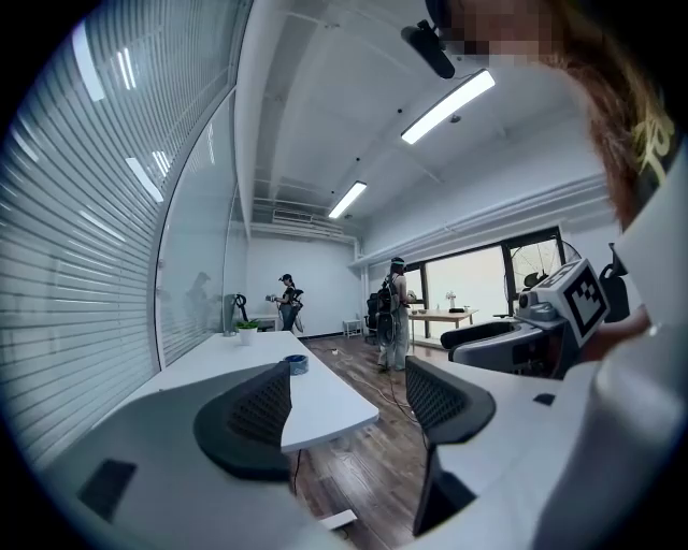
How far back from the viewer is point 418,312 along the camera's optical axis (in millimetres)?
2502

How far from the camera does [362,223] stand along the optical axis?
448.0 centimetres

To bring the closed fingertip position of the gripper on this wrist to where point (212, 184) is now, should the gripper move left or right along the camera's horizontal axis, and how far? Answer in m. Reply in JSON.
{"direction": "left", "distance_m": 0.900}

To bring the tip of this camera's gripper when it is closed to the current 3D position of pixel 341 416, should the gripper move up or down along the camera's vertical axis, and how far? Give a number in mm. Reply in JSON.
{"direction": "down", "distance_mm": 234}

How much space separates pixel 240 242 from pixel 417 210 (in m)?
3.26

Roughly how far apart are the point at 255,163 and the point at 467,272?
4290mm

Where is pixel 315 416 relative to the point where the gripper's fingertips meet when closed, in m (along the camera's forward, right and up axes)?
(0.161, -0.072, -0.236)

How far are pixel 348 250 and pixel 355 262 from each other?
698 millimetres

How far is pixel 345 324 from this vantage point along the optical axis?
428.9 centimetres

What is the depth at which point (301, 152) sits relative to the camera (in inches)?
87.41

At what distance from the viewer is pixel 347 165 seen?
2595 mm

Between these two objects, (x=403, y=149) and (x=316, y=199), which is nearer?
(x=403, y=149)

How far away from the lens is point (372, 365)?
2289 mm

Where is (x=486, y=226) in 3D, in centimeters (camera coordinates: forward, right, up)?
(197.1, 215.1, 78.4)

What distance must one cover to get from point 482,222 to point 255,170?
392.2 centimetres

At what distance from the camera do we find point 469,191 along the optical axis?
204.5cm

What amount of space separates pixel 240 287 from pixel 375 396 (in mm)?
2529

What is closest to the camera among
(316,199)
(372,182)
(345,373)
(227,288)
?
(227,288)

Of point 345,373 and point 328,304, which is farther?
point 328,304

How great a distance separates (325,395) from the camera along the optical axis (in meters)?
0.35

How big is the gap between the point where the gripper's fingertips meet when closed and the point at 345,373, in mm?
2353

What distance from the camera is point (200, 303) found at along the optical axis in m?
0.79

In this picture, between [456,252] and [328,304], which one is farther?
[328,304]

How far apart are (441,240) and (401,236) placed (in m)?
0.88

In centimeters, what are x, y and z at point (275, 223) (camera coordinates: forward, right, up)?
(348.8, -164.2, 123.5)

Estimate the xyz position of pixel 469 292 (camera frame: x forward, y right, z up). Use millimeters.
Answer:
(2470, 2181, -282)

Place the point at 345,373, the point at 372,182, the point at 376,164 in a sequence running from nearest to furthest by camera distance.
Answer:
the point at 345,373
the point at 376,164
the point at 372,182
